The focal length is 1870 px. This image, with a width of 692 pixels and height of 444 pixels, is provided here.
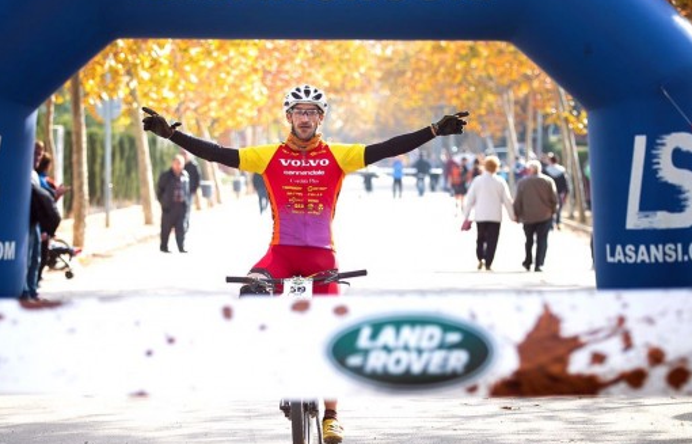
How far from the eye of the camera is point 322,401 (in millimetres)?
9229

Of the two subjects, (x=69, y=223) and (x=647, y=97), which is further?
(x=69, y=223)

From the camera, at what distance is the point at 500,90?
7943 centimetres

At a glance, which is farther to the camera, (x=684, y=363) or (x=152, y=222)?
(x=152, y=222)

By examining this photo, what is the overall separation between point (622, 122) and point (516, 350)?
11204 millimetres

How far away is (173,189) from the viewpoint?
3198cm

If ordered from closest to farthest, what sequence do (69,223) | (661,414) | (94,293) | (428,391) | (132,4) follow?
(428,391) < (661,414) < (132,4) < (94,293) < (69,223)

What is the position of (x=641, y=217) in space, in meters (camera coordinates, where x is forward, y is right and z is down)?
(16.70, 2.62, -0.04)

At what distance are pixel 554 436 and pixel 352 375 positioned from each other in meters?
5.30

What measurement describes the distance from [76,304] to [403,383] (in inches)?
40.9

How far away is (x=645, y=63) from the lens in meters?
16.2

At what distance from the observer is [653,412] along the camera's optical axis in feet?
39.6

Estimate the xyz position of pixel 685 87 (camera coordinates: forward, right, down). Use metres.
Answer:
(16.32, 2.95, -1.17)

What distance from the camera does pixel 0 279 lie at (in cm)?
1703

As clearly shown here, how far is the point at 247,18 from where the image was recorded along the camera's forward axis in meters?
16.1

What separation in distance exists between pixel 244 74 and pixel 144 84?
22291 millimetres

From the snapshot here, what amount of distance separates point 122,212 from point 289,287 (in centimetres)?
4520

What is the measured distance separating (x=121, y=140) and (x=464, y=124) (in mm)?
49145

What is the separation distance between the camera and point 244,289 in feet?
29.7

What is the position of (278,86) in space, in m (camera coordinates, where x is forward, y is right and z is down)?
(78.71, -2.83, -5.71)

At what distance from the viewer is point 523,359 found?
5.63 metres

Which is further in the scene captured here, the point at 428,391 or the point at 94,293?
the point at 94,293

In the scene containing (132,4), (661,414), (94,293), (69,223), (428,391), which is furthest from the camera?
(69,223)
